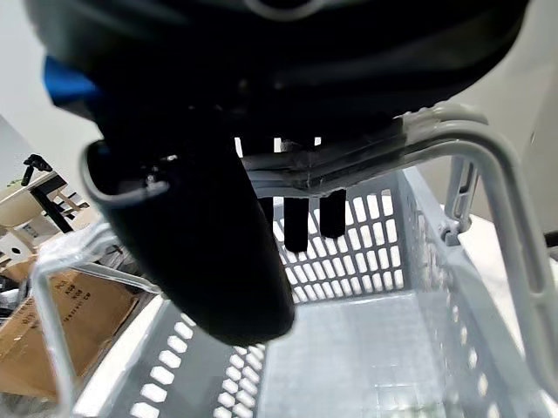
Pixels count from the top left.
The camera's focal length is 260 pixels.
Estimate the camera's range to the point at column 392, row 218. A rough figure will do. It's 30 cm away.
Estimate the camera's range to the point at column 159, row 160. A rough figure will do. It's 5 cm away.
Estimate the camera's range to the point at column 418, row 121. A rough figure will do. It's 9 cm away.
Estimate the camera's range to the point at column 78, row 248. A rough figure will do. It's 15 cm away.
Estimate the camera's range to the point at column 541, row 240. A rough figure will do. It's 8 cm away.
